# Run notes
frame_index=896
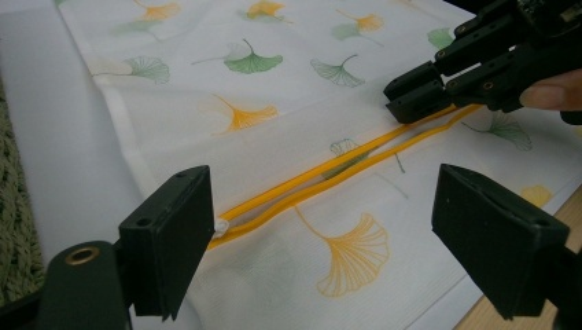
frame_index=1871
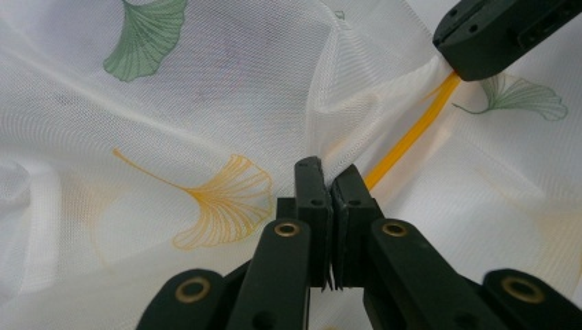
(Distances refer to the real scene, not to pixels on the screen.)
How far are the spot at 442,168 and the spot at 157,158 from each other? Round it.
Approx. 14 cm.
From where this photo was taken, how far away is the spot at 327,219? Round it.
Approx. 8 cm.
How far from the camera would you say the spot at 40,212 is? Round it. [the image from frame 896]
Approx. 17 cm.
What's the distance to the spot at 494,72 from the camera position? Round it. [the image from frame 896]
Approx. 18 cm.
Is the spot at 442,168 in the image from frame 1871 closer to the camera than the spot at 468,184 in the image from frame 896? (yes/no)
No.
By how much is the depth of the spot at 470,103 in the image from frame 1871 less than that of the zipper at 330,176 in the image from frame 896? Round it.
4 cm.
